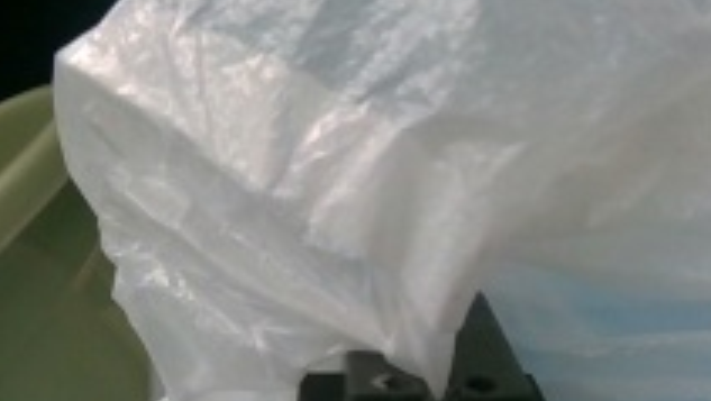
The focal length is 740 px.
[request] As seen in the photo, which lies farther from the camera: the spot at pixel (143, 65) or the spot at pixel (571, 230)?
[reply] The spot at pixel (143, 65).
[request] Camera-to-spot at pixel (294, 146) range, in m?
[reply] About 0.106 meters.
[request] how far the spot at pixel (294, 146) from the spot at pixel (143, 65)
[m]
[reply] About 0.037 meters.
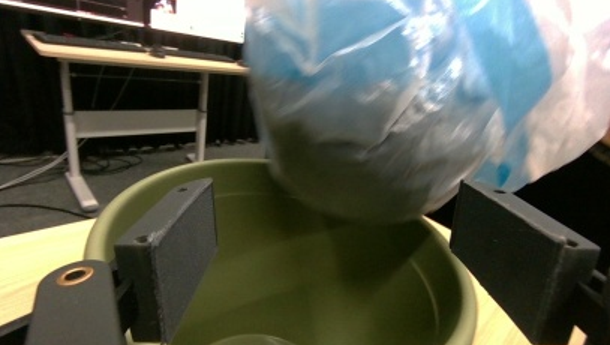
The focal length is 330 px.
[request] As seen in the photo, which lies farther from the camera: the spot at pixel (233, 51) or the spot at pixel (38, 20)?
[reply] The spot at pixel (233, 51).
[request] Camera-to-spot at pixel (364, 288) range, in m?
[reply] About 0.271 meters.
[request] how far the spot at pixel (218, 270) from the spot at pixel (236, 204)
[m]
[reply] About 0.061 meters.
